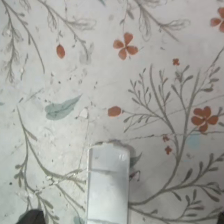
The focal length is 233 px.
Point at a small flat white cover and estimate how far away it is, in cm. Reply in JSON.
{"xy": [108, 198], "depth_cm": 13.2}
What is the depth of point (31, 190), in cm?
14.6
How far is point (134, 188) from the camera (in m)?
0.13
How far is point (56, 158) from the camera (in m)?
0.14
